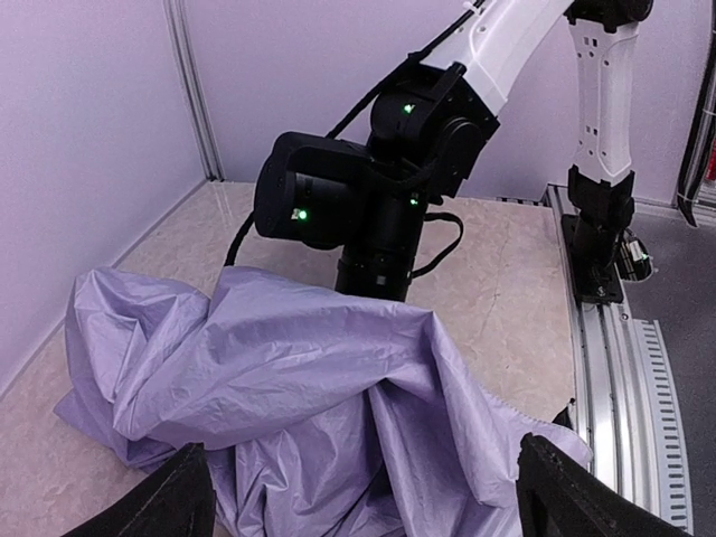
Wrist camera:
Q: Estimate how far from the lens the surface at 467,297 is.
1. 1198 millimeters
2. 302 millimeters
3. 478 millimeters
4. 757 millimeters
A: 3
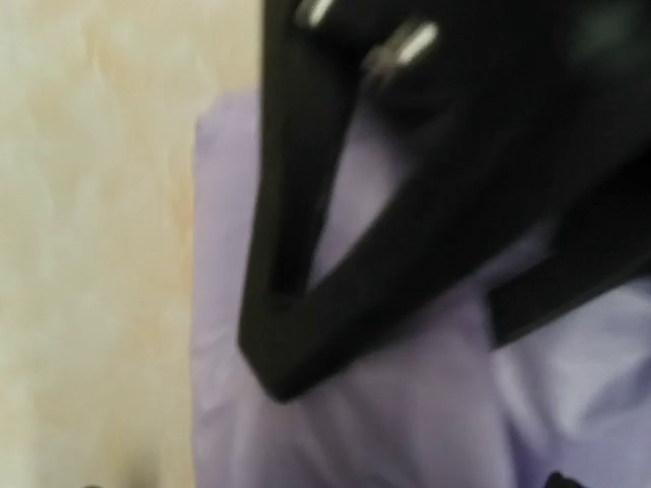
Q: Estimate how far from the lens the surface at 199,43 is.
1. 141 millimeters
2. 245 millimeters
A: 1
